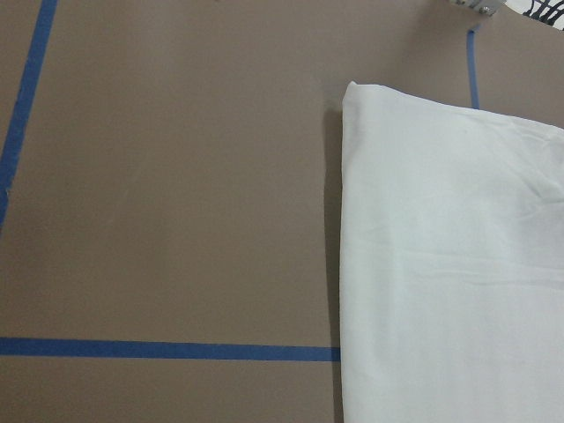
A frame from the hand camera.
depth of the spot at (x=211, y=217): 29.7 centimetres.
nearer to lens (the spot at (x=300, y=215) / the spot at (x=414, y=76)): The spot at (x=300, y=215).
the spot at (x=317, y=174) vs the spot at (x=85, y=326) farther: The spot at (x=317, y=174).
